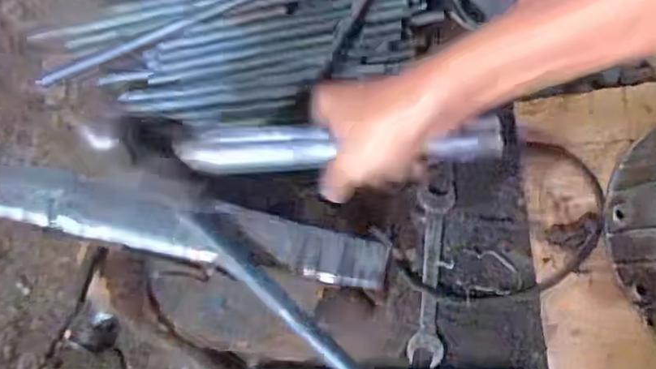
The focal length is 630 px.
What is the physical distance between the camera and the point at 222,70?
876mm

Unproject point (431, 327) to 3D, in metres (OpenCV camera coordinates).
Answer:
(0.131, 0.179, 0.774)

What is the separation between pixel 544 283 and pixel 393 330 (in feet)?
0.660

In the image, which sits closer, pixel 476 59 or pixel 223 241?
pixel 476 59

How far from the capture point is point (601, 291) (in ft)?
2.430

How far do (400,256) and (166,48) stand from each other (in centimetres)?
41.6

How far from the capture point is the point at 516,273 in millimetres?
777

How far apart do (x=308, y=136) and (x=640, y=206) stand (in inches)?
18.27

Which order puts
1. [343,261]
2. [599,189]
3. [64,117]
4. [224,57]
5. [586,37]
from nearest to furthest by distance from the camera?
[586,37], [343,261], [599,189], [224,57], [64,117]

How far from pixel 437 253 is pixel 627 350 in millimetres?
268

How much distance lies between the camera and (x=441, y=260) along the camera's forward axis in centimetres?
79.8

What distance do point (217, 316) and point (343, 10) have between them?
431 mm

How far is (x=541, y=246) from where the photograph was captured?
2.549 feet

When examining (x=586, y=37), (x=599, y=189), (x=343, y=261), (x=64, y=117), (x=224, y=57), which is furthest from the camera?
(x=64, y=117)

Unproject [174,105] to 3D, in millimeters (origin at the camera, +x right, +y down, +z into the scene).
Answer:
(-189, -102, 865)

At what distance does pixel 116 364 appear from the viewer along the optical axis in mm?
854

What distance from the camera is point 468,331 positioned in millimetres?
768

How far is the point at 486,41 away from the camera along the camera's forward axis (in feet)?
1.173

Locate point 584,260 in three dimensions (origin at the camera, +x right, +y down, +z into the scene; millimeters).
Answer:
(328, 99, 757)

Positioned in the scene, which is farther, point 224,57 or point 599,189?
point 224,57

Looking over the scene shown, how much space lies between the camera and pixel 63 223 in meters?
0.525

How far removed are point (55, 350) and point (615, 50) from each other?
791mm

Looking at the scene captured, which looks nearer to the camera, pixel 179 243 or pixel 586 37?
pixel 586 37
